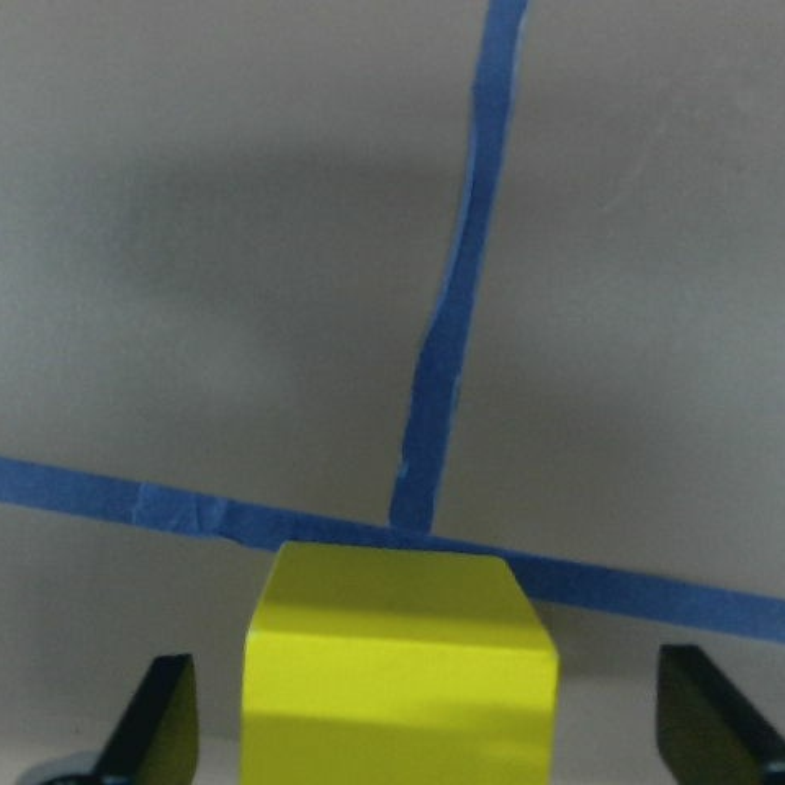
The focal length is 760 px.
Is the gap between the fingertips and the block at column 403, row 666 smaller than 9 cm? Yes
